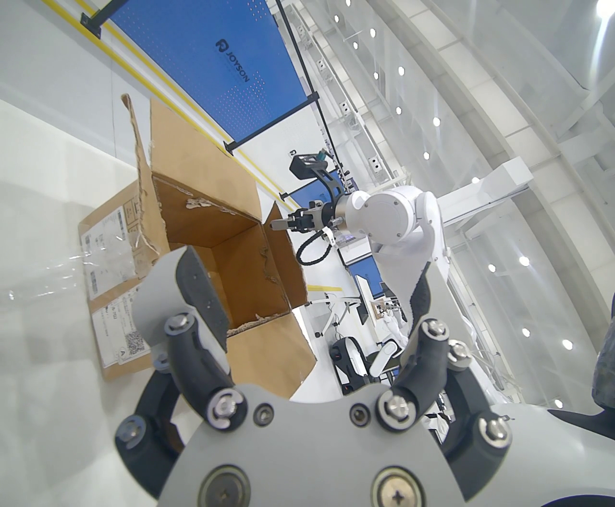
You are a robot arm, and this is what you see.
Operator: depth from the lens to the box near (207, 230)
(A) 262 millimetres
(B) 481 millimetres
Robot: (B)
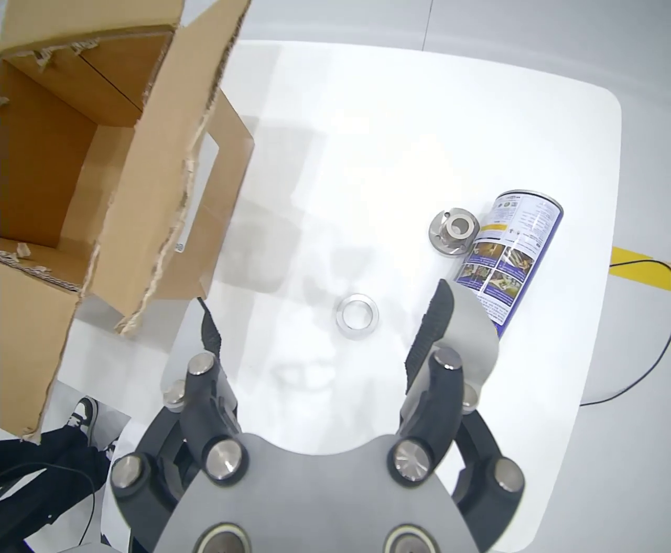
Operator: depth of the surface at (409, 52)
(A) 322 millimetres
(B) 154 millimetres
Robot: (A)
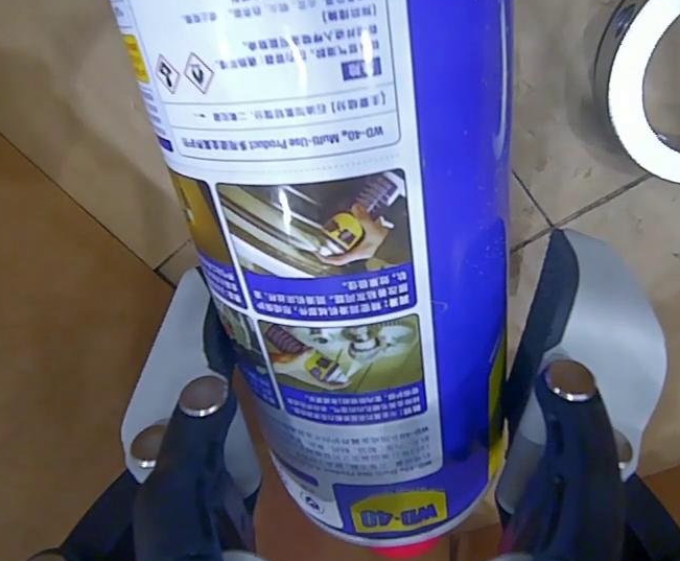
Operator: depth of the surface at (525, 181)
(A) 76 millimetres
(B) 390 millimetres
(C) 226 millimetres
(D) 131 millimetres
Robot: (D)
